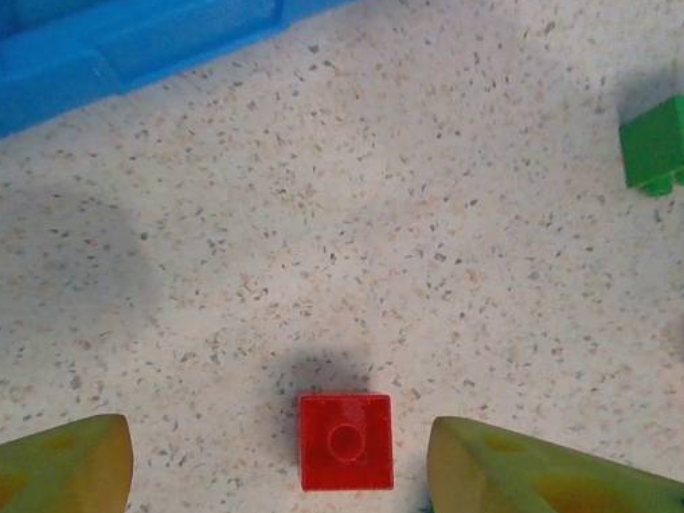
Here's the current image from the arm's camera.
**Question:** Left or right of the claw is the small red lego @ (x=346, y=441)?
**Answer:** Right

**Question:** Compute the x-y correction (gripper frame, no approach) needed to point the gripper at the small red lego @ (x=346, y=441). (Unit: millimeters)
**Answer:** 24 millimeters to the right / 68 millimeters down

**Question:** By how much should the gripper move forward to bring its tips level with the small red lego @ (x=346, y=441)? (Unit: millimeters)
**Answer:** 65 millimeters

